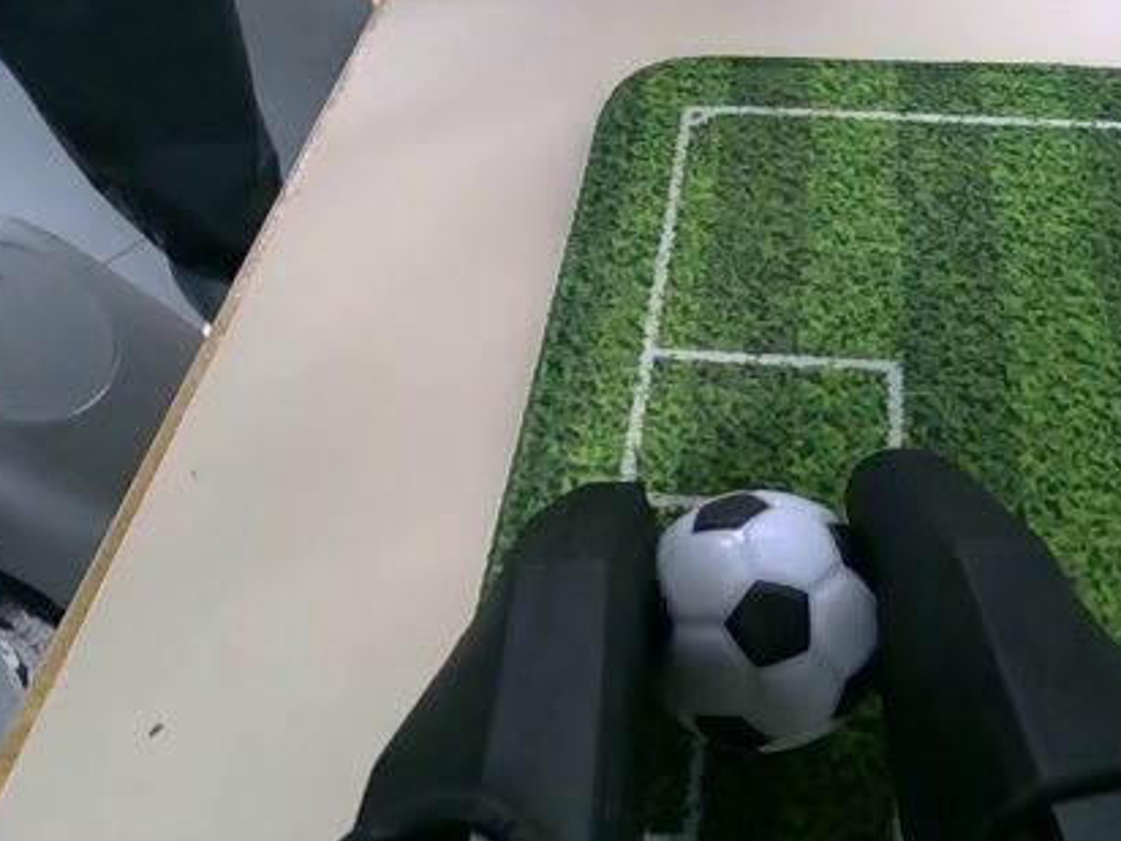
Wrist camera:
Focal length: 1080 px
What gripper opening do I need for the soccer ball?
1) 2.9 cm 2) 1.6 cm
2
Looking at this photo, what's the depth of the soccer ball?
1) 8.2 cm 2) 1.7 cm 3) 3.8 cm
1
